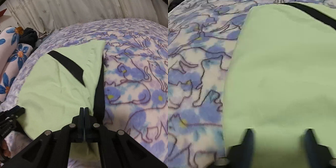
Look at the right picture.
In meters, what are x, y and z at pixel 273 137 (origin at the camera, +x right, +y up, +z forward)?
(0.017, -0.043, 0.121)

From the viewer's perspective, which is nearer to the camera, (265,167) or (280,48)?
(265,167)

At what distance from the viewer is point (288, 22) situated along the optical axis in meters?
0.211

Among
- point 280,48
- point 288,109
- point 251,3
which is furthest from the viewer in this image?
point 251,3

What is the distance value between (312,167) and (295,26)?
18.4 centimetres

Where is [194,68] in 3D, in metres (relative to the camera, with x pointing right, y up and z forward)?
(-0.099, 0.028, 0.255)

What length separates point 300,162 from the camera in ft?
0.340

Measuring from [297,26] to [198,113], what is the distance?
0.184 meters

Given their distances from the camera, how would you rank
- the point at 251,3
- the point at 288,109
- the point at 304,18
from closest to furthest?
the point at 288,109, the point at 304,18, the point at 251,3

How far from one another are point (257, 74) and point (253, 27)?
90 millimetres

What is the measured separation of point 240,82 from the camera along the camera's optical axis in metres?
0.158

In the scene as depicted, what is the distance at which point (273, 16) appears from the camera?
0.737 ft

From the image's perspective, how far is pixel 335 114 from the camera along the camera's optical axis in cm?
12.4

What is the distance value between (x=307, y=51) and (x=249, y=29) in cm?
9.0

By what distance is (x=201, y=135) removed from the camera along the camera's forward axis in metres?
0.178

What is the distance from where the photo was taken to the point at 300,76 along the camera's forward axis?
0.154m

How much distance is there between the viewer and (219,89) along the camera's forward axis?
8.67 inches

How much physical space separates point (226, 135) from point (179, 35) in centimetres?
30.3

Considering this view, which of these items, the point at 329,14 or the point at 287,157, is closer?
the point at 287,157

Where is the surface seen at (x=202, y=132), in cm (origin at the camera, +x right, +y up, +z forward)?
(-6.3, -5.9, 18.0)

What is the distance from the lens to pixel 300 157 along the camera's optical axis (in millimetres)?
106

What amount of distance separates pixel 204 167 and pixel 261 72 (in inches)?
4.77

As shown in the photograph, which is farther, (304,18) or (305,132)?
(304,18)
